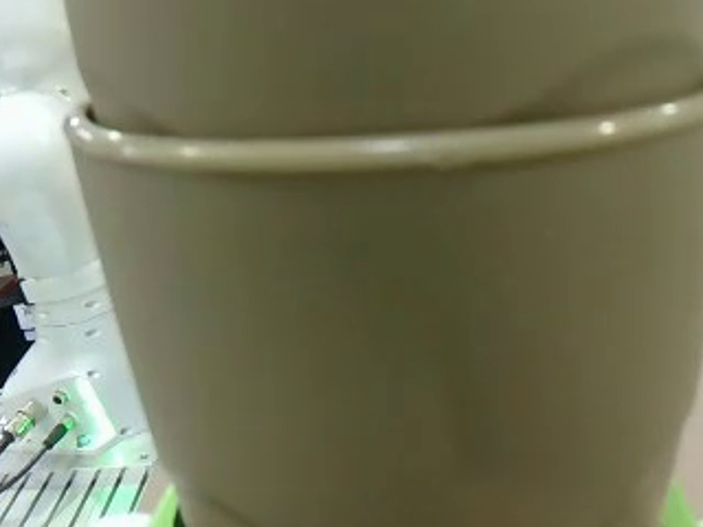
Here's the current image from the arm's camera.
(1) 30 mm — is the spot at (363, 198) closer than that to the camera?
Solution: no
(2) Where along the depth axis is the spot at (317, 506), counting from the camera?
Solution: 74 mm
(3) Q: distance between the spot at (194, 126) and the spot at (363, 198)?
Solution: 15 mm
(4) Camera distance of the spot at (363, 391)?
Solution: 67 mm
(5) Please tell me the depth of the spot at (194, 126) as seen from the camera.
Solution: 62 mm
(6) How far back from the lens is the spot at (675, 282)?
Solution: 69 mm
